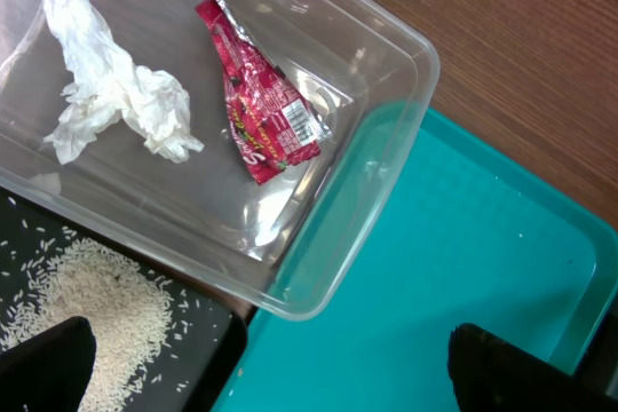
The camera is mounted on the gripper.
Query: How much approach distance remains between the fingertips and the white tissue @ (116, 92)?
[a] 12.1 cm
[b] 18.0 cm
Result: [b]
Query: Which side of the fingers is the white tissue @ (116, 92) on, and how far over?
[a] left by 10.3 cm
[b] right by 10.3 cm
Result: [a]
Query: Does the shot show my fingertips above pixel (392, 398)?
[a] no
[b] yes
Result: [b]
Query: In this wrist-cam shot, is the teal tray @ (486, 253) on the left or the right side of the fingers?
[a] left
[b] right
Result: [b]
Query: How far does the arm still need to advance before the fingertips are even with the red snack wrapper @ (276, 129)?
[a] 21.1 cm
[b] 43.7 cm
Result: [a]
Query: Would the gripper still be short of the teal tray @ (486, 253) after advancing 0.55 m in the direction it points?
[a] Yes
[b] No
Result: [b]
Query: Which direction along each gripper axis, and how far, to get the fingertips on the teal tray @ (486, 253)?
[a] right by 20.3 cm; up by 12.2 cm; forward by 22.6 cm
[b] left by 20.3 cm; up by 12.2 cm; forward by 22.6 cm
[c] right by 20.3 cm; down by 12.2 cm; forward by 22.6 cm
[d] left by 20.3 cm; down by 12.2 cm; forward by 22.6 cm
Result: [c]
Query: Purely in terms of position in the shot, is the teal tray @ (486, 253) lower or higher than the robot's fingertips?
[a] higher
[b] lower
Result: [a]
